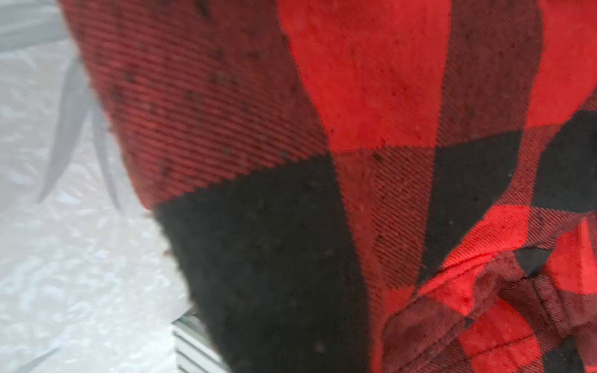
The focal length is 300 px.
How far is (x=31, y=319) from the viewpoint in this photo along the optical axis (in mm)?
357

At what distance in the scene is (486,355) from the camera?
114 millimetres

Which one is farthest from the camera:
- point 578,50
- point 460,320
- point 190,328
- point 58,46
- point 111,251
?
point 190,328

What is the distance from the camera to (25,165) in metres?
0.33

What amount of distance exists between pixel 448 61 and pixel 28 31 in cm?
39.2

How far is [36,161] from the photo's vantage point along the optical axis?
0.34 m

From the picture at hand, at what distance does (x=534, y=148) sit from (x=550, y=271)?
72 mm

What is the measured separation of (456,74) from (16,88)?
390mm

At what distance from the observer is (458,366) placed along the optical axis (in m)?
0.11

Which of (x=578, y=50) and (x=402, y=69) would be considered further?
(x=578, y=50)

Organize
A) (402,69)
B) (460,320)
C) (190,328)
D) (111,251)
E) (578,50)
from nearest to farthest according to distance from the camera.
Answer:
1. (402,69)
2. (578,50)
3. (460,320)
4. (111,251)
5. (190,328)

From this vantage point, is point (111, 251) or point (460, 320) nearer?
point (460, 320)

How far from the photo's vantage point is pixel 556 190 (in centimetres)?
10.1

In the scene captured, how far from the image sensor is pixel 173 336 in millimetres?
491

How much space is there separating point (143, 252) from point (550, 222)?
0.45 meters

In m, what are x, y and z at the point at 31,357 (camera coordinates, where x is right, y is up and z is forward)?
(-0.278, -0.169, 0.362)

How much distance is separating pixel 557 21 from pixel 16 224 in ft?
1.45

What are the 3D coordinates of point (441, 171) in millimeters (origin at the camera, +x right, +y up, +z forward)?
(40, 4, 79)

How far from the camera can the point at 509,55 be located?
0.261 feet

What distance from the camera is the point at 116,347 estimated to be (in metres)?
0.43

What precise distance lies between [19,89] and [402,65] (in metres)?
0.38

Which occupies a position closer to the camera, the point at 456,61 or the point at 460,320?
the point at 456,61

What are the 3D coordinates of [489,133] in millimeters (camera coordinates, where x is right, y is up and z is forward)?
(58, 15, 84)
